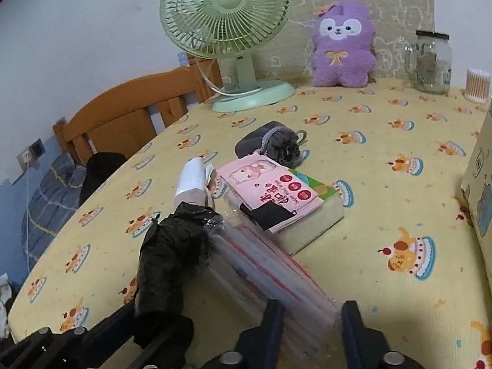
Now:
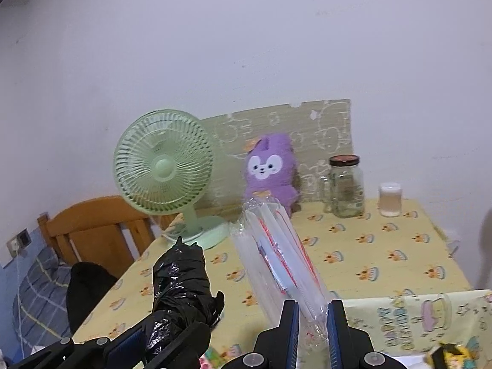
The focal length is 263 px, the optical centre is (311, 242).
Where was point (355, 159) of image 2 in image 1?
[445, 35]
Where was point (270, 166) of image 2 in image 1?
[348, 28]
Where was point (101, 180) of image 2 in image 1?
[129, 63]
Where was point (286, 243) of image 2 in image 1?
moved
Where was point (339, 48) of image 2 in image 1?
out of view
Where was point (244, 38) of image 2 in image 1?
out of view
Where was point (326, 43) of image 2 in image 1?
out of view
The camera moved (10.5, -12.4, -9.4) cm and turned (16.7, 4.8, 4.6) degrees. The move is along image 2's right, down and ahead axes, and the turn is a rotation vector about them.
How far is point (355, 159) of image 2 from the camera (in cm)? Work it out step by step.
Same point in image 1: (445, 35)
Lens distortion: too large to triangulate
Estimated depth ≈ 56.2 cm
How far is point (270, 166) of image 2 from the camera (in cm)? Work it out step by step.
Same point in image 1: (348, 28)
Lens distortion: too large to triangulate
Estimated depth ≈ 60.8 cm
